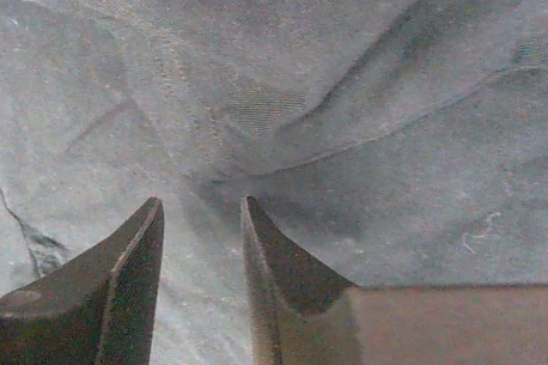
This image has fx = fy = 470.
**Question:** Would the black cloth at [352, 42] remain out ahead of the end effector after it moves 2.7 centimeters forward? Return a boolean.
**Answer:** False

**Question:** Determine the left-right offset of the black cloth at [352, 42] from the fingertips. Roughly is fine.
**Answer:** Right: 4 centimeters

